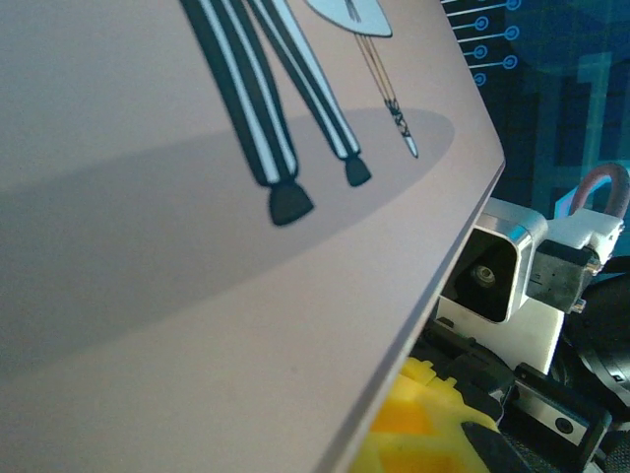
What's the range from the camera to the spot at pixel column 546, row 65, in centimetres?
approximately 50.8 cm

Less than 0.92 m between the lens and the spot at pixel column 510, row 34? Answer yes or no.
yes

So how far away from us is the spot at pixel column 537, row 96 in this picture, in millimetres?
approximately 522 mm

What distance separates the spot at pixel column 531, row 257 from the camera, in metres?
approximately 0.134 m

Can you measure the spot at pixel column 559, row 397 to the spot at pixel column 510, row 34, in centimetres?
approximately 53.0 cm

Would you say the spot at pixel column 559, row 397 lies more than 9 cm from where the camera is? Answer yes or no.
yes

